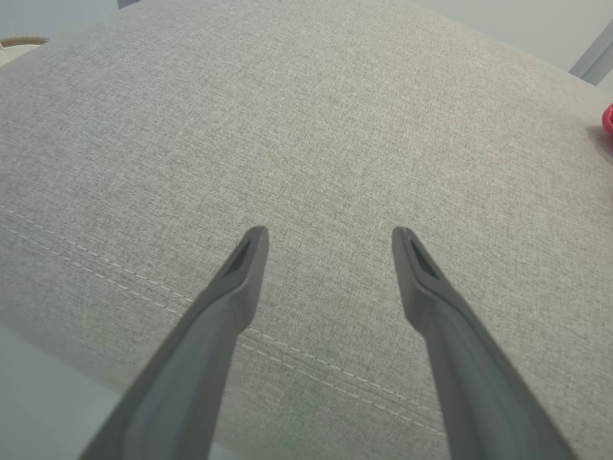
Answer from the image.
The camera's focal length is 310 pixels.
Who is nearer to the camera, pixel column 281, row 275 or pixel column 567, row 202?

pixel column 281, row 275

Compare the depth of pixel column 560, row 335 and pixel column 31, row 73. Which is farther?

pixel column 31, row 73

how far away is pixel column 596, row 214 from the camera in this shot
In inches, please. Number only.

7.7

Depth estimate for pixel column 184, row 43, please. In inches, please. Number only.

8.6

